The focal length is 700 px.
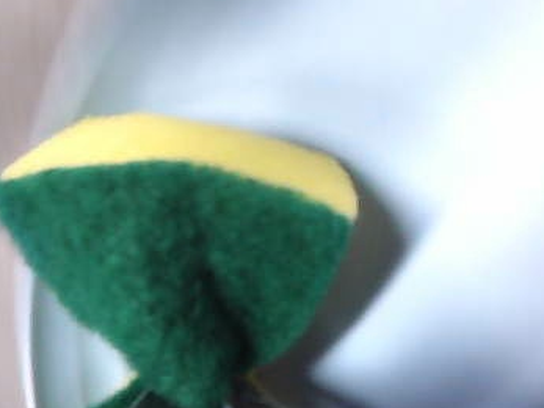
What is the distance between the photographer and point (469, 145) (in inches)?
5.98

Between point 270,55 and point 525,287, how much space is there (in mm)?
76

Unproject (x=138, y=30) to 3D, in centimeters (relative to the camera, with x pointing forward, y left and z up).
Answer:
(18.6, 3.5, 4.5)

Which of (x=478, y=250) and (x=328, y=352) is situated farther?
(x=328, y=352)

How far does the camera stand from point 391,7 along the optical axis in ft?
0.507

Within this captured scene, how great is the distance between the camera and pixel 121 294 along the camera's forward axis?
117mm

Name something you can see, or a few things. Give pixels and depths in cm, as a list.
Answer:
- cloth (176, 259): 12.1 cm

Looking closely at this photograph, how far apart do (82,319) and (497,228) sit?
86 mm

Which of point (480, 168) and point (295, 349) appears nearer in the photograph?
point (480, 168)

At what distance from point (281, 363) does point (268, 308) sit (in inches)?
2.05

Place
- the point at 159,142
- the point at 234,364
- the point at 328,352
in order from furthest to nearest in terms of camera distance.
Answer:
the point at 328,352 > the point at 159,142 > the point at 234,364

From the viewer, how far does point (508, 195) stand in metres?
0.149

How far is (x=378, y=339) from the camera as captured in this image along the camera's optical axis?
0.550ft

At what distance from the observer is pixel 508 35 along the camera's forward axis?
145mm

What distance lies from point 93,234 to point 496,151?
0.270 ft

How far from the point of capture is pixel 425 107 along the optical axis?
0.509 feet

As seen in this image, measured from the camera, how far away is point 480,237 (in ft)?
0.503

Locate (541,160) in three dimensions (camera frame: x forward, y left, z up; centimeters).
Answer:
(14.6, -5.2, 0.8)
